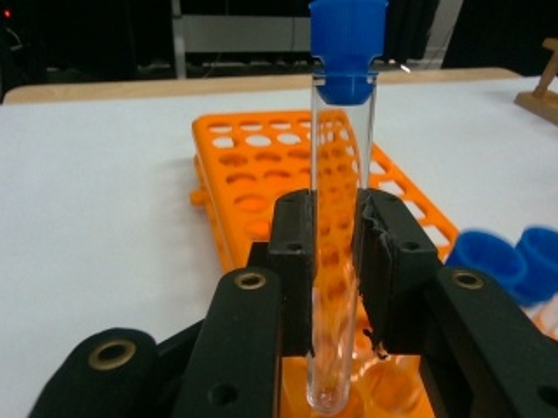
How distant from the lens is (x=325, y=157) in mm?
79

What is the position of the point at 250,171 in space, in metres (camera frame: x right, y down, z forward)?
(-0.017, -0.023, 0.230)

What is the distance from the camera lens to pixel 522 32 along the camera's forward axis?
3.912 feet

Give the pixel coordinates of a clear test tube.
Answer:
(337, 216)

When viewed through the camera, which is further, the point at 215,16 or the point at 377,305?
the point at 215,16

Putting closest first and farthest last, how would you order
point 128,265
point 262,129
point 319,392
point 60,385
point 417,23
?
point 60,385 → point 319,392 → point 128,265 → point 262,129 → point 417,23

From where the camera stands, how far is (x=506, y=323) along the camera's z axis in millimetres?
59

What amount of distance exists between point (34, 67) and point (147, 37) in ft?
1.93

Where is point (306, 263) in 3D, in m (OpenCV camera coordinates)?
(0.006, 0.011, 0.079)

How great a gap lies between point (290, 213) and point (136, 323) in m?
0.14

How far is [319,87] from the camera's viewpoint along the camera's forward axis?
0.07 m

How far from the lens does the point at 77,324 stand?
19.7cm

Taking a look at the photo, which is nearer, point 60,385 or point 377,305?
point 60,385

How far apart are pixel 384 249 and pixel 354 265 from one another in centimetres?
1.2

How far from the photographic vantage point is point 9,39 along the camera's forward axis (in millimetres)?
1480

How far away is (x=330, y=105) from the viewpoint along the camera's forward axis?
7.5cm

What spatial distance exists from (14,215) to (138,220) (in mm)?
78

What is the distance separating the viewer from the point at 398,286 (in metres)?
0.07

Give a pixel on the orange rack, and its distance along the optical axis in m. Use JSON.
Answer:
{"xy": [297, 175], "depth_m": 0.233}

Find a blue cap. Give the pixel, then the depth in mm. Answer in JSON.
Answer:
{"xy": [347, 47], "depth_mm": 70}
